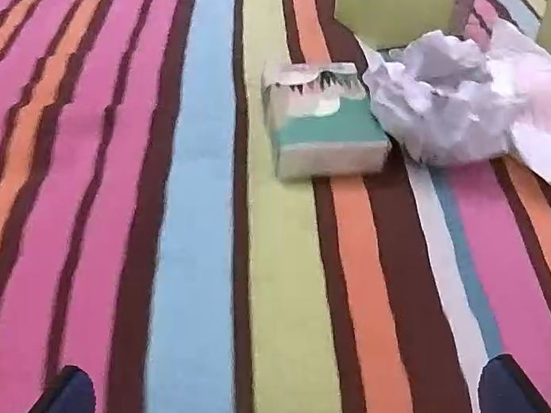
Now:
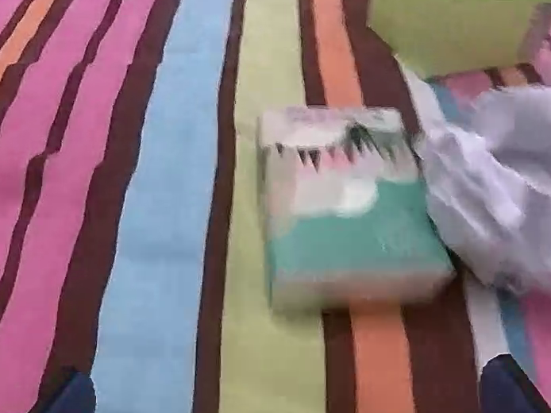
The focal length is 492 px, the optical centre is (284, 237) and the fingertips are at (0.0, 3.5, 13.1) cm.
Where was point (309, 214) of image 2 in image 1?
[297, 116]
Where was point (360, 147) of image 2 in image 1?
[328, 82]
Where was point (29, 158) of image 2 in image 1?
[103, 107]
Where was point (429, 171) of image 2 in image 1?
[371, 90]
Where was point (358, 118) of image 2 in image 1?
[327, 68]
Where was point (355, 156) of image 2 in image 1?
[325, 86]
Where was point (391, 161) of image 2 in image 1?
[348, 88]
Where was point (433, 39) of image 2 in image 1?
[380, 20]
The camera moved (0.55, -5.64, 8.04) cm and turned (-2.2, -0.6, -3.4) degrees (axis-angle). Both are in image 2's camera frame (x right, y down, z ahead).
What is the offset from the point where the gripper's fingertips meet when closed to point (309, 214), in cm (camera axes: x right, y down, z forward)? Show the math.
Match in image 1: (297, 116)
Lens distortion: small
Without the rotation = (297, 116) rotated by (2.2, 0.6, 3.4) degrees = (310, 97)
Shift in y = 97 - 214 = -117 px
Pixels from centre = 97 - 237 = -140 px
Depth = (focal length * move down - pixels from centre * move ahead) / shift = (492 * (-5.64) - (-140) * 8.04) / (-117) = (-2774.88 - (-1125.6)) / (-117) = -1649.28 / (-117) = 14.1 cm
Right of the camera = (x - centre x) * depth / focal length = (309 - 284) * 14.1 / 492 = 0.7 cm
Down from the camera = (y - centre y) * depth / focal length = (214 - 237) * 14.1 / 492 = -0.7 cm
From the fingertips = (right, down, depth) - fingertips = (0.7, -0.7, 14.1) - (0.0, 3.5, 13.1) = (0.7, -4.2, 1.0) cm
Between the fingers? no
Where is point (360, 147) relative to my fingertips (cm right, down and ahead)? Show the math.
Match in image 1: (328, 82)
Lens distortion: too large to triangulate
Estimated depth: about 15.3 cm
Right of the camera = (x - centre x) * depth / focal length = (360 - 284) * 15.3 / 492 = 2.4 cm
Down from the camera = (y - centre y) * depth / focal length = (147 - 237) * 15.3 / 492 = -2.8 cm
From the fingertips = (right, down, depth) - fingertips = (2.4, -2.8, 15.3) - (0.0, 3.5, 13.1) = (2.4, -6.3, 2.2) cm
Between the fingers? no
